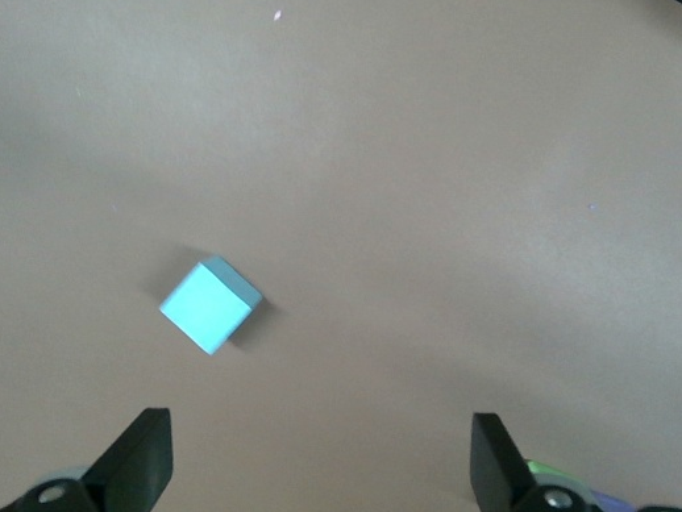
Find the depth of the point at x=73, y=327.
52.9 cm.

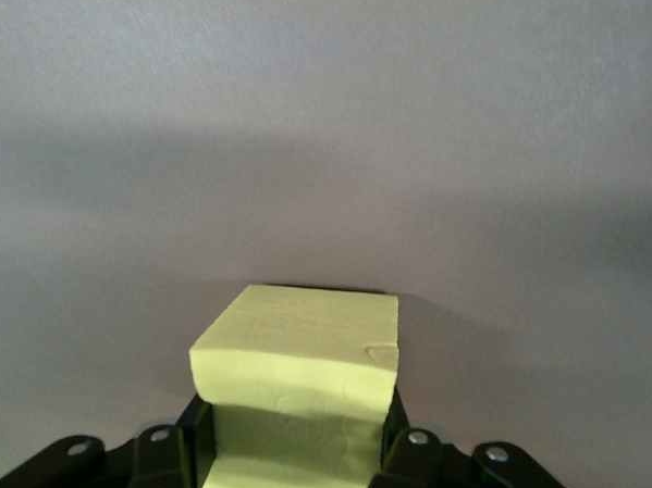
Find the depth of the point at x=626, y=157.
15.5 cm.

